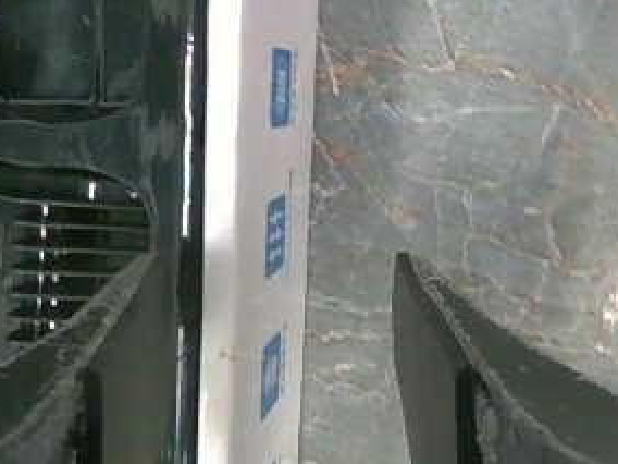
**Question:** What's the camera depth reading for the spot at <72, 340>? Report lengths in cm. Tell me briefly.
**Answer:** Looking through the camera, the spot at <72, 340> is about 10.5 cm away.

**Question:** What's the distance from my viewpoint to the spot at <410, 412>? Report lengths in cm. Tell me briefly.
**Answer:** The z-distance from the camera to the spot at <410, 412> is 13.4 cm.

**Question:** Range to the spot at <229, 288>? Report lengths in cm. Tell me briefly.
**Answer:** From where the picture was taken, the spot at <229, 288> is about 15.1 cm away.

**Question:** What's the spatial distance between the spot at <410, 412> and the spot at <255, 314>? Report lengths in cm. Tell me briefly.
**Answer:** The distance separating the spot at <410, 412> and the spot at <255, 314> is roughly 4.1 cm.

**Question:** Distance from the spot at <72, 340> to the spot at <357, 203>? Report lengths in cm. Tell me briefly.
**Answer:** The distance separating the spot at <357, 203> and the spot at <72, 340> is roughly 10.8 cm.

**Question:** If I'm looking through this camera, how far away is the spot at <72, 66>? Report lengths in cm. Tell me briefly.
**Answer:** The camera sees the spot at <72, 66> at a depth of 17.5 cm.

